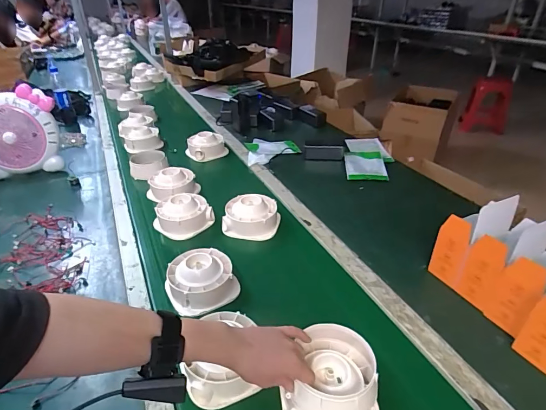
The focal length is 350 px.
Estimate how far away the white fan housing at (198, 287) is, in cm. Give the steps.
Endpoints: (166, 292), (232, 266)
Physical span ≈ 14.4 cm
Span in pixels = √((232 - 166)² + (292 - 266)²) = 71 px
Depth = focal length × physical span / span in pixels = 350 × 14.4 / 71 = 71.0 cm
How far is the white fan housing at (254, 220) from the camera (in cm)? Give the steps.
Endpoints: (222, 217), (280, 217)
Physical span ≈ 14.6 cm
Span in pixels = 280 - 222 = 58 px
Depth = focal length × physical span / span in pixels = 350 × 14.6 / 58 = 88.1 cm
